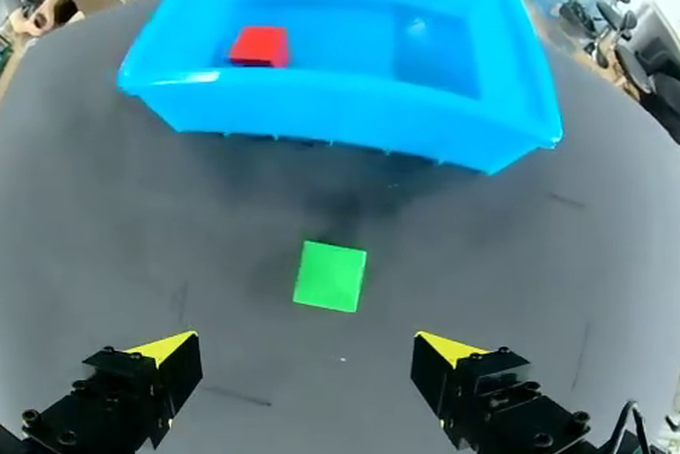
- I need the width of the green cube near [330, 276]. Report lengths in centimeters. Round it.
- 3 centimeters
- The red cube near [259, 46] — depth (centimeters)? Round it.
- 15 centimeters
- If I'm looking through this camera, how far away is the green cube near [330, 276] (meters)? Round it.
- 0.14 meters
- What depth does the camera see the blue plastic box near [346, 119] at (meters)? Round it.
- 0.14 meters
